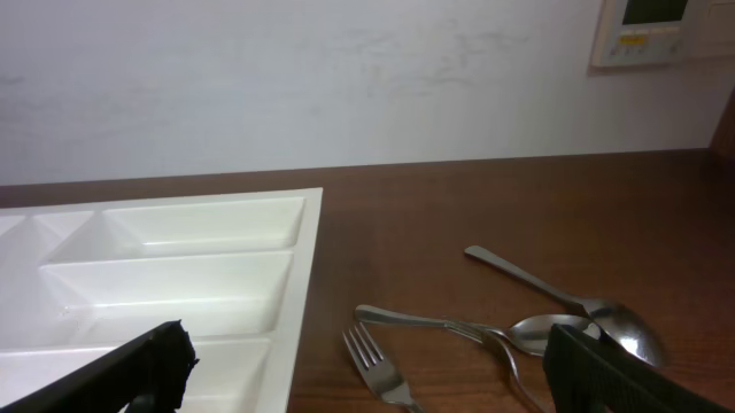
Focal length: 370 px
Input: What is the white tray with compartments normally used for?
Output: Sorting and storing small items, such as cutlery.
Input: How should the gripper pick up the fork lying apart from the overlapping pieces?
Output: Grip it by the handle and lift it gently, keeping the tines clear of other things.
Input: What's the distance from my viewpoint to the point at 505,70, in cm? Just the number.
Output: 56.6
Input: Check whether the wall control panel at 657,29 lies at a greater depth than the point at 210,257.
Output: Yes.
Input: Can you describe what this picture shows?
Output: Metal forks and spoons lie on a dark brown wooden surface beside a white compartment tray, with a white wall behind and black gripper fingers in the foreground.
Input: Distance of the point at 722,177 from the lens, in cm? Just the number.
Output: 52.8
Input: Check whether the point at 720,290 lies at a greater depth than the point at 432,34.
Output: No.
